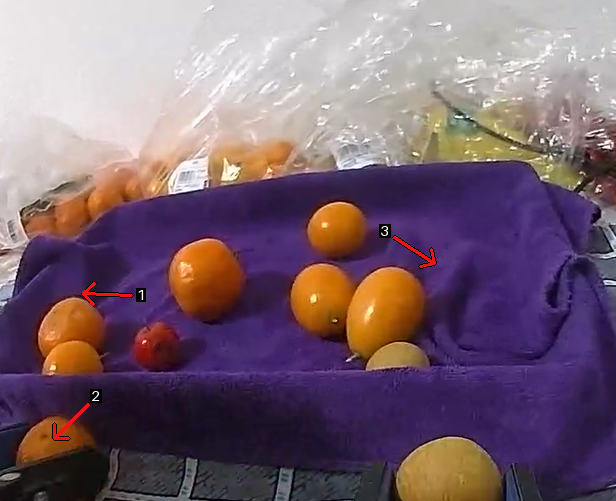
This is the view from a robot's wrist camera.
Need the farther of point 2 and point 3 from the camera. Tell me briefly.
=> Point 3, I'd say.
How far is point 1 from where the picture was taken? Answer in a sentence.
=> I'd estimate 0.334m.
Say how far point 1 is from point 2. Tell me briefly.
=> ~0.164m
